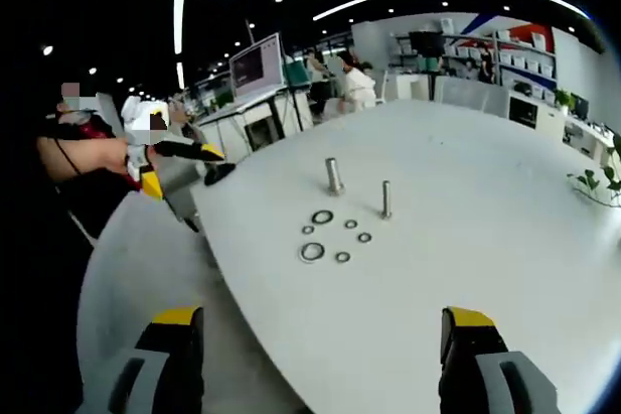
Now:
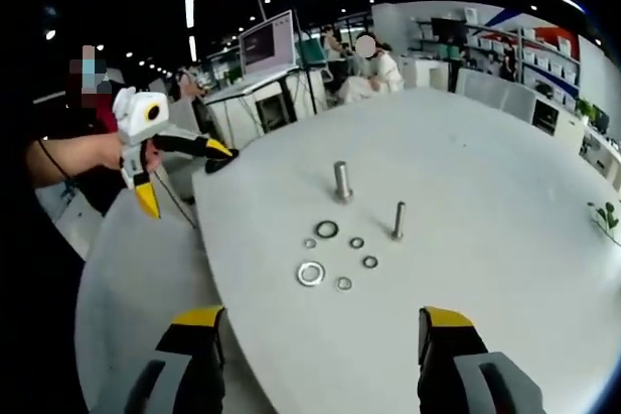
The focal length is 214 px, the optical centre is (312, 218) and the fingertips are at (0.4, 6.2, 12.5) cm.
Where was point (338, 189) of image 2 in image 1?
[331, 185]
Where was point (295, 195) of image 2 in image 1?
[292, 194]
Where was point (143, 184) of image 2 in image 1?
[149, 172]
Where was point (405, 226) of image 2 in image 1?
[392, 205]
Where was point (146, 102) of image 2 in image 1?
[151, 108]
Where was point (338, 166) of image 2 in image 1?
[329, 161]
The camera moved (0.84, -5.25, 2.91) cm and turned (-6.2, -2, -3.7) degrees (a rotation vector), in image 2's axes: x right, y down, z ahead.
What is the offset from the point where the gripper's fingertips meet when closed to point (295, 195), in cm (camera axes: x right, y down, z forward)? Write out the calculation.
Same point in image 1: (292, 194)
Lens distortion: small
Without the rotation = (292, 194) rotated by (6.2, 2, 3.7) degrees = (302, 169)
Parallax in y = 169 - 195 = -26 px
Pixels from centre = 169 - 218 = -49 px
Depth = (focal length * move down - pixels from centre * move ahead) / parallax = (214 * (-5.25) - (-49) * 2.91) / (-26) = (-1123.5 - (-142.59)) / (-26) = -980.91 / (-26) = 37.7 cm
Right of the camera = (x - centre x) * depth / focal length = (295 - 312) * 37.7 / 214 = -3.0 cm
Down from the camera = (y - centre y) * depth / focal length = (195 - 218) * 37.7 / 214 = -4.1 cm
Offset = (right, down, depth) - fingertips = (-3.0, -4.1, 37.7) - (0.4, 6.2, 12.5) = (-3.4, -10.3, 25.2) cm
Would the fingertips close on that exact spot? no
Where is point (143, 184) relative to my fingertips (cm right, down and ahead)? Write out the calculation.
Same point in image 1: (149, 172)
Lens distortion: too large to triangulate
Depth ≈ 18.8 cm
Right of the camera ≈ -19.5 cm
Down from the camera ≈ -3.8 cm
Offset = (right, down, depth) - fingertips = (-19.5, -3.8, 18.8) - (0.4, 6.2, 12.5) = (-19.9, -10.0, 6.3) cm
Would the fingertips close on that exact spot? no
